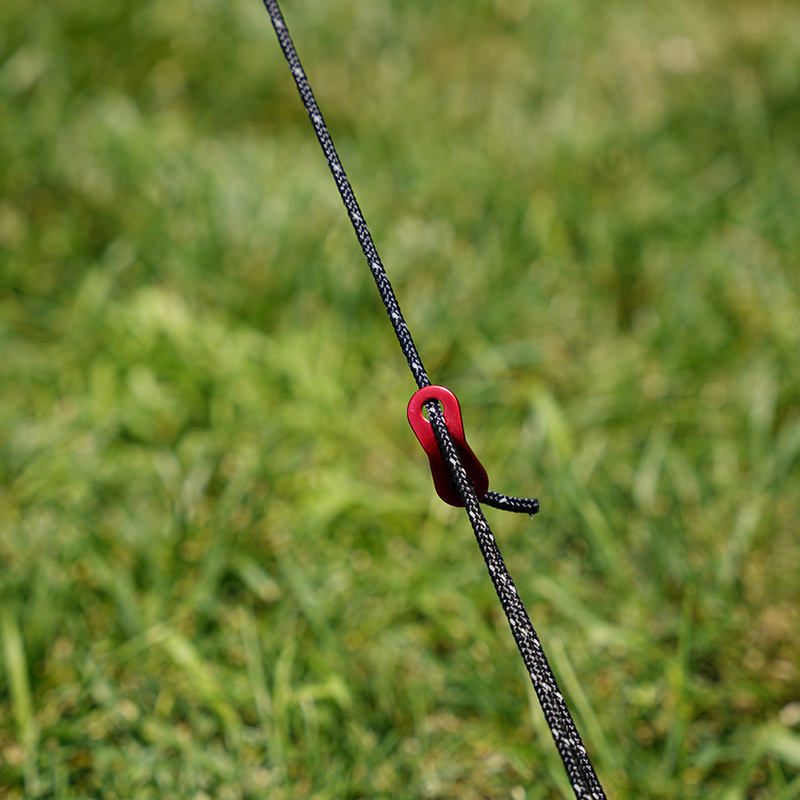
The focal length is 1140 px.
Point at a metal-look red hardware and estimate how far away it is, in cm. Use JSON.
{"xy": [433, 444], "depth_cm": 32.2}
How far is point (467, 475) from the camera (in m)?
0.32
